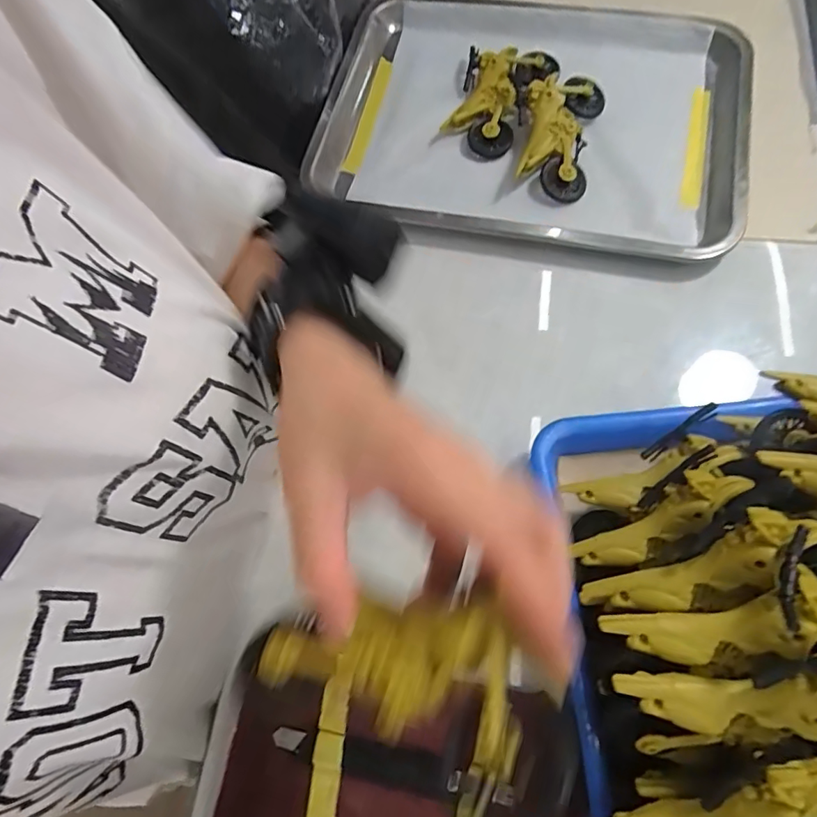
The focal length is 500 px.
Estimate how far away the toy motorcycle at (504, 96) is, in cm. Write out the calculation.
Endpoints: (544, 53), (477, 158)
Actual size ≈ 10.6 cm
Size in pixels = √((544 − 477)² + (158 − 53)²) = 125 px
Distance = focal length × actual size / size in pixels = 500 × 10.6 / 125 = 42.4 cm
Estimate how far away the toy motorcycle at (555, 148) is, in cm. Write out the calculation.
Endpoints: (581, 77), (554, 201)
Actual size ≈ 10.3 cm
Size in pixels = √((581 − 554)² + (201 − 77)²) = 127 px
Distance = focal length × actual size / size in pixels = 500 × 10.3 / 127 = 40.6 cm
